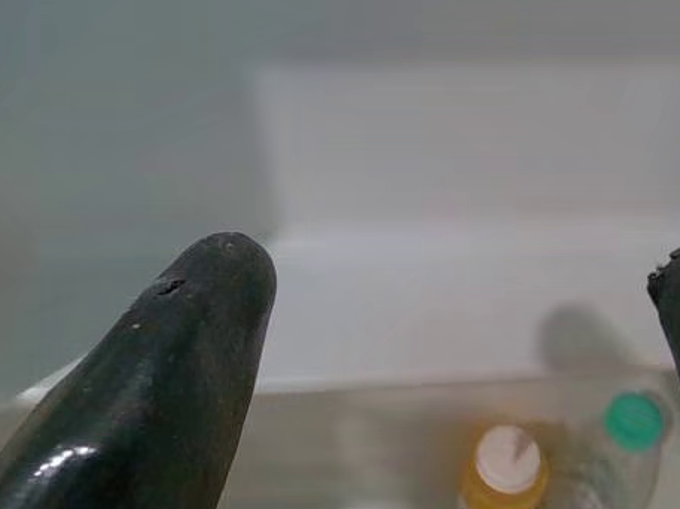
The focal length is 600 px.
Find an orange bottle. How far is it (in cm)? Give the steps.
Location: (505, 475)
Endpoints: (464, 477), (535, 507)
Apparent size = sqrt((535 - 464)^2 + (507 - 477)^2) = 77 px
True size ≈ 4.6 cm
Distance = focal length * true size / apparent size = 600 * 4.6 / 77 = 35.8 cm
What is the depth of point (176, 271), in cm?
8.0
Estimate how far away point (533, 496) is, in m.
0.356
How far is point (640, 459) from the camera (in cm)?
33.4
